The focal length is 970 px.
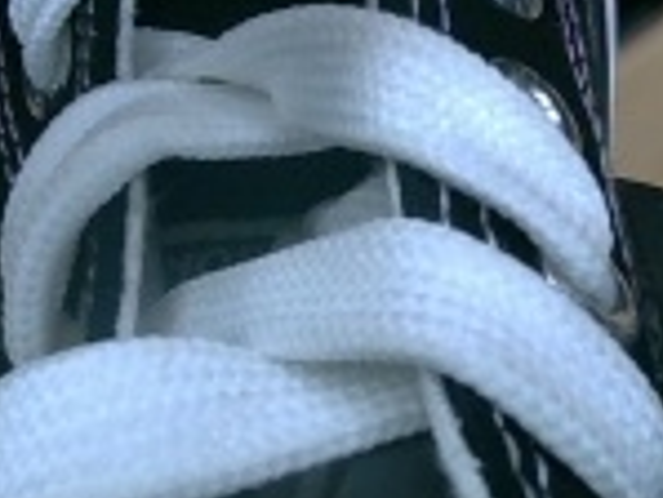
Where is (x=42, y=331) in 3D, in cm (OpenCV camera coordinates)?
(-2.5, 0.8, 9.3)

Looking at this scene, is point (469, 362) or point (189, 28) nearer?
point (469, 362)

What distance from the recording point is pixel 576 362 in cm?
7.3

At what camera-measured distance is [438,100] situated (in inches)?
3.13

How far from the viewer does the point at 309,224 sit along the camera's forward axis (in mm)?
92

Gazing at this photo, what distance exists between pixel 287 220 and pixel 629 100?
0.761 feet

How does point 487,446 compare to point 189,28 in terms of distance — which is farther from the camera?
point 189,28

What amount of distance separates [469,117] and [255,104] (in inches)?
0.76

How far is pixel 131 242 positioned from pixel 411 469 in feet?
0.11

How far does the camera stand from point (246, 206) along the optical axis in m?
0.09

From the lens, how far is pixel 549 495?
0.07m

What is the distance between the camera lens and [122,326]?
90 millimetres

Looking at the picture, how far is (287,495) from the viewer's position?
0.08 meters

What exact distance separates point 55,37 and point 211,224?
0.89 inches

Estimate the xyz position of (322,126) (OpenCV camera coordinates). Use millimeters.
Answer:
(0, -10, 83)

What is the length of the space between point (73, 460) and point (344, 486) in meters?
0.02

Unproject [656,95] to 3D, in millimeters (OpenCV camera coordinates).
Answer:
(103, -49, 298)

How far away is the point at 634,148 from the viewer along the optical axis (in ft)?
0.96

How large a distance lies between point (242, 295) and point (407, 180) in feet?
0.06

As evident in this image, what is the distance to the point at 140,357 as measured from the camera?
81 mm
